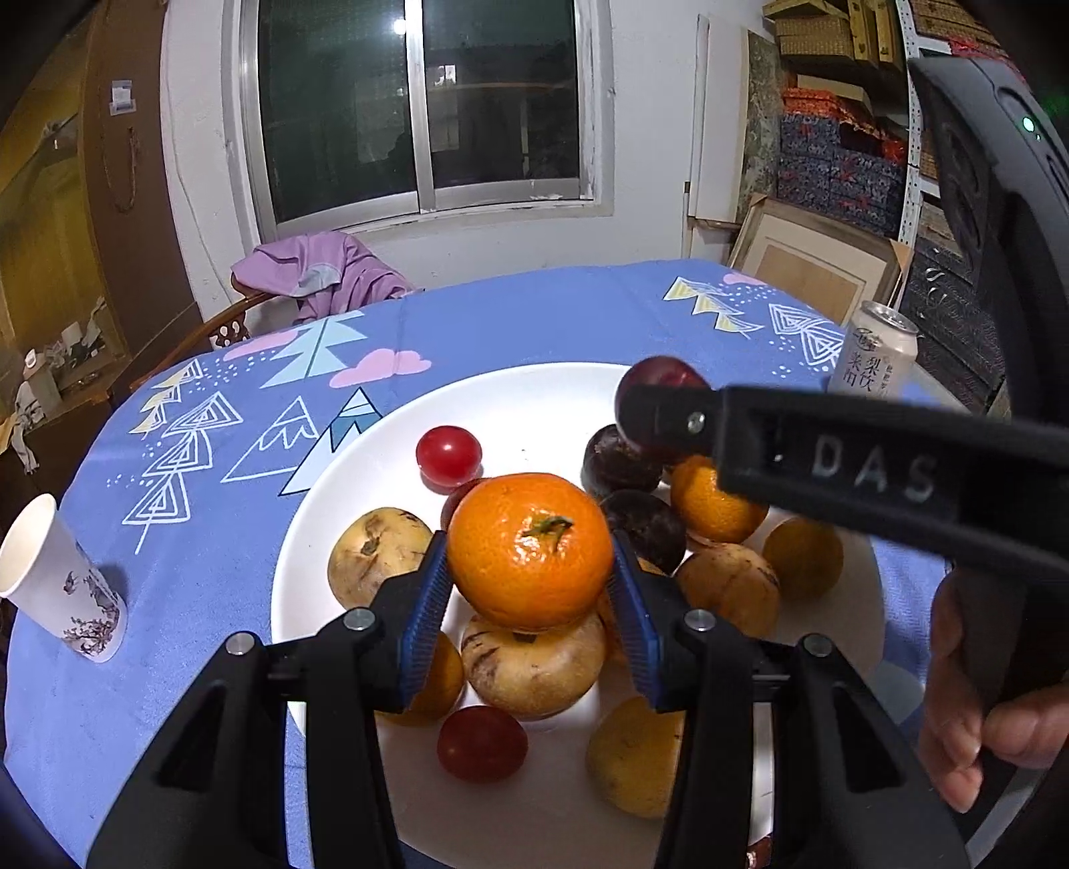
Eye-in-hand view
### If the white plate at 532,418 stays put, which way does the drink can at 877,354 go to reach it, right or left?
Left.

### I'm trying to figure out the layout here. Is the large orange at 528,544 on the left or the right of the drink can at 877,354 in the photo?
Left.

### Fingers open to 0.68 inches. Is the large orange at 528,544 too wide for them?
Yes.

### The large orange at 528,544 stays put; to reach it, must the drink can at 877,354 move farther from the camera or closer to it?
Closer.

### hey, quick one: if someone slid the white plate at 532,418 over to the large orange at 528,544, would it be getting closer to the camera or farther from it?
Closer.

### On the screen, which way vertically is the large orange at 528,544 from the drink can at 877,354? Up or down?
Down.

